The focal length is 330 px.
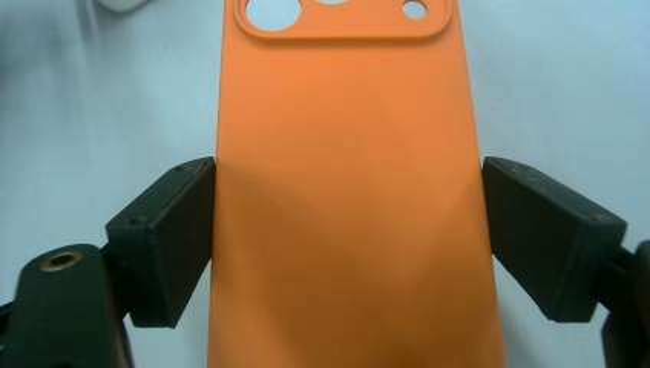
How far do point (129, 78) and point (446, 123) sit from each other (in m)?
0.236

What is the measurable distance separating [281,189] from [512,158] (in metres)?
0.110

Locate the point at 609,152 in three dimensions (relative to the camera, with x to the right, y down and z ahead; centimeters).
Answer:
(11.5, -1.3, 13.4)

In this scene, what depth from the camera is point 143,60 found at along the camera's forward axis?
0.792 feet

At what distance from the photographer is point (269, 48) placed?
91mm

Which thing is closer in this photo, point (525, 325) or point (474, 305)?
point (474, 305)

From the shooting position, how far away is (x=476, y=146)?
3.44 inches

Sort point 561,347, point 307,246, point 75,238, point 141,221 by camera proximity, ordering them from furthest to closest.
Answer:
point 75,238, point 561,347, point 307,246, point 141,221

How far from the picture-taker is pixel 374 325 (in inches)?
3.05

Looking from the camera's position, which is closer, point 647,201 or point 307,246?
point 307,246

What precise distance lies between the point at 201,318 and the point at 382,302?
110mm

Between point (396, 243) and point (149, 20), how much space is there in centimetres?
27.3

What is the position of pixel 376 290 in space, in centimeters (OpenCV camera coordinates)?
(1.2, 2.5, 7.9)

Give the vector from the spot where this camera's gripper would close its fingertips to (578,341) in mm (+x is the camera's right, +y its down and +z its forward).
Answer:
(79, 48, 2)

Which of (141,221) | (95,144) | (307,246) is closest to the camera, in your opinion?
(141,221)

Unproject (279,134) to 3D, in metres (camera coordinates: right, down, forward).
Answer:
(-0.012, -0.013, 0.087)

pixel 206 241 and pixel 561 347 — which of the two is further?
pixel 561 347

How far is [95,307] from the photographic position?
0.048 metres

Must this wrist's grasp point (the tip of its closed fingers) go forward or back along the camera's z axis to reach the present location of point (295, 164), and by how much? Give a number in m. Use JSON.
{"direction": "back", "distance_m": 0.027}

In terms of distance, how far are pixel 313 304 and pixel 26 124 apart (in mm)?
292

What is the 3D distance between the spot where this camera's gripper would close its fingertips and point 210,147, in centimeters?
11.3

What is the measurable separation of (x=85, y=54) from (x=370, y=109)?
0.928 ft

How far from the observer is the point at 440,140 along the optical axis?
87mm

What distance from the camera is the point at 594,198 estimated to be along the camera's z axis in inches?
5.08

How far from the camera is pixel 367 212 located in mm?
83

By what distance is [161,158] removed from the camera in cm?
20.0

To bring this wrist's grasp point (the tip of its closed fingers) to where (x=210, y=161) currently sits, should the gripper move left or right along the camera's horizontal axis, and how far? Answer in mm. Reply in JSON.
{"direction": "left", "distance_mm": 38}
